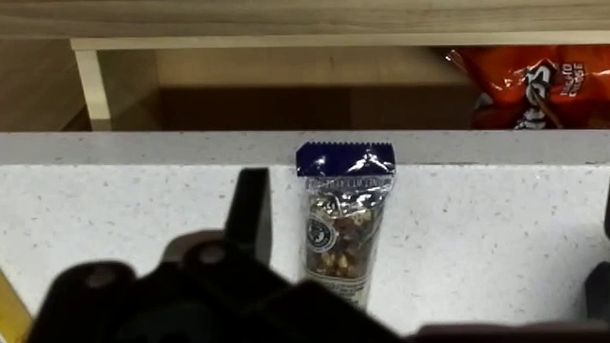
### How far back from the lens is the spot at <36, 221>?
A. 336 millimeters
B. 222 millimeters
A

### Identify the one closer to the camera: the blue-ended nut bar near <342, 238> or the red chip bag near <567, 81>.
A. the blue-ended nut bar
B. the red chip bag
A

### in the picture how much farther away the spot at <239, 149> is than the spot at <122, 327>
A. 1001 millimeters
B. 101 millimeters
C. 216 millimeters
D. 465 millimeters
C

### What's the distance from my viewpoint to the wooden drawer near <420, 14>?
A. 756 millimeters
B. 305 millimeters
C. 480 millimeters
B

### How far are the spot at <552, 152> and the red chip bag near <567, 81> from each other?
A. 40 millimeters
B. 188 millimeters
C. 406 millimeters
D. 87 millimeters
D

### What's the distance between the spot at <122, 327> and the blue-ended nut bar near <342, 238>?
A. 617 millimeters
B. 354 millimeters
C. 203 millimeters
C

### Please estimate how far the spot at <36, 221> lies from the wooden drawer near <420, 14>.
A. 225 millimeters
B. 125 millimeters
A

### If I drew a straight line from the spot at <239, 149> to the spot at <434, 268>, how long would it be?
A. 81 millimeters
B. 116 millimeters
B

